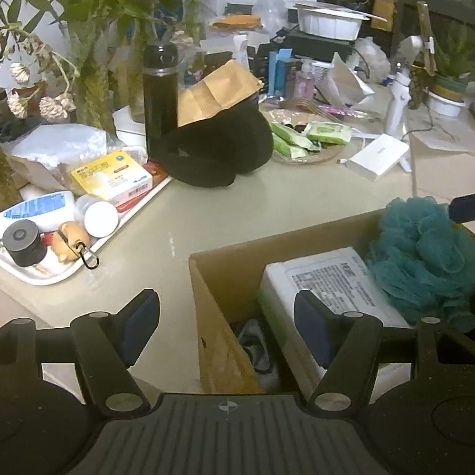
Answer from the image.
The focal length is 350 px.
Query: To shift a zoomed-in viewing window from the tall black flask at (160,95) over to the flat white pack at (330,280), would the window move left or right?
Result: right
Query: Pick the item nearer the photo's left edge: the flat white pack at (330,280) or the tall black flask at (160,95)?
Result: the tall black flask
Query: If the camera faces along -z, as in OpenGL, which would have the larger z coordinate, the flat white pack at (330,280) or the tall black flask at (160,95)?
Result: the flat white pack
